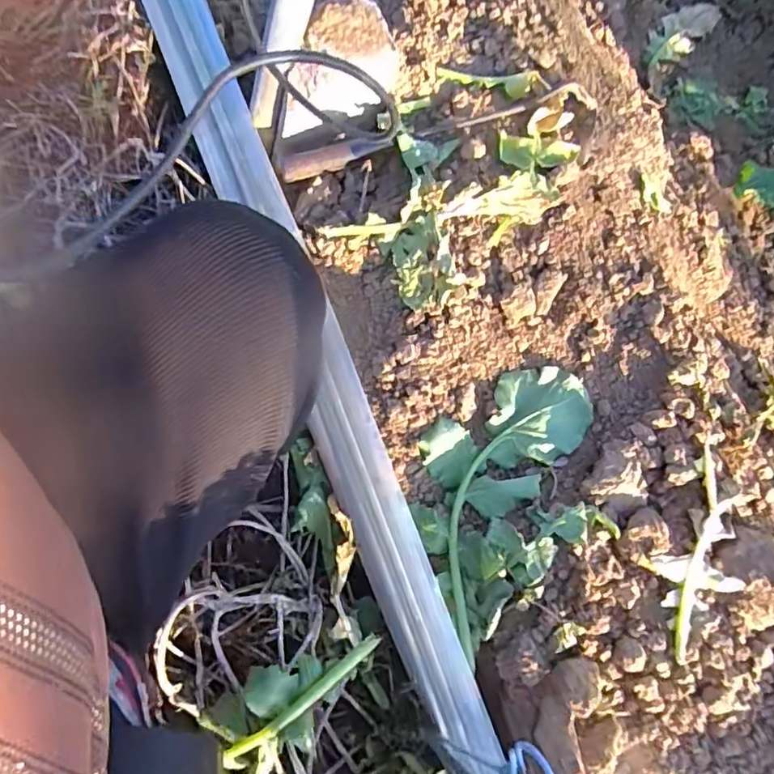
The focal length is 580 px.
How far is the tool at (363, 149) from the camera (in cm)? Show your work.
Edge pixels: (276, 169), (589, 94)
Actual span parallel to the image plane ≈ 29.7 cm
Span in the image = √((589 − 276)² + (169 − 94)²) = 322 px
Distance from the camera = focal length × actual span / span in the image = 580 × 29.7 / 322 = 53.5 cm
